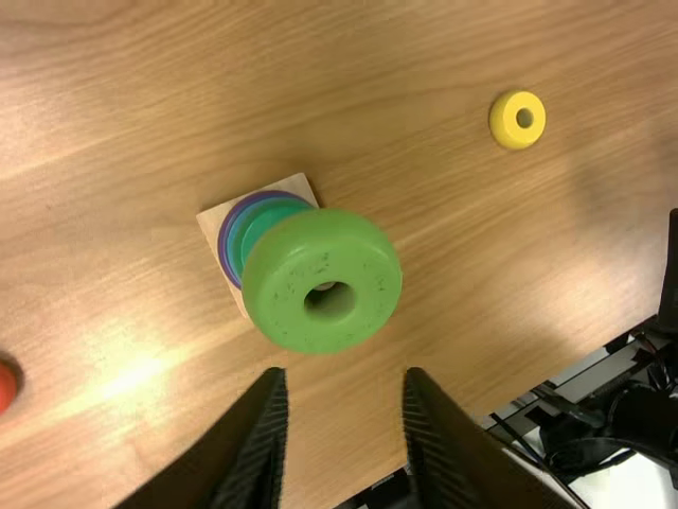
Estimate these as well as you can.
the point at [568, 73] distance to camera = 0.38 m.
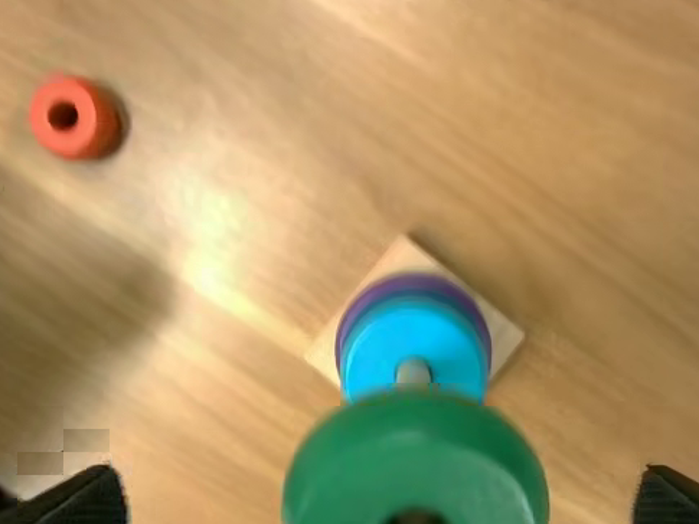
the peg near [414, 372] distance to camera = 0.22 m.
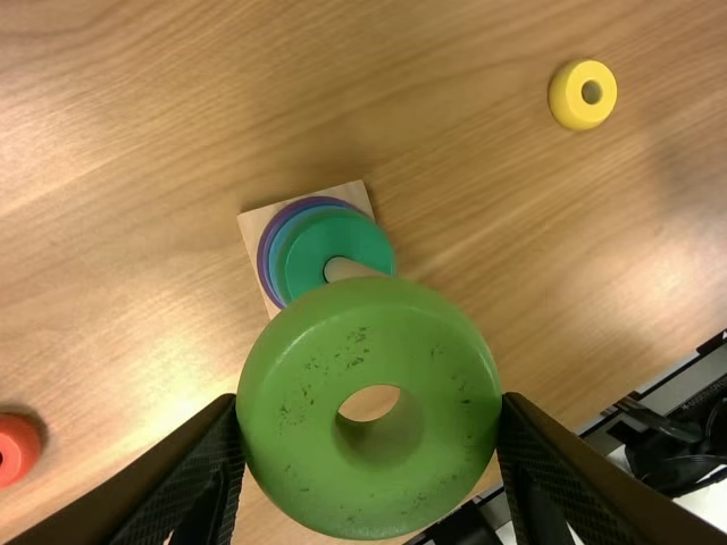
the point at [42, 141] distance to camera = 0.26 m.
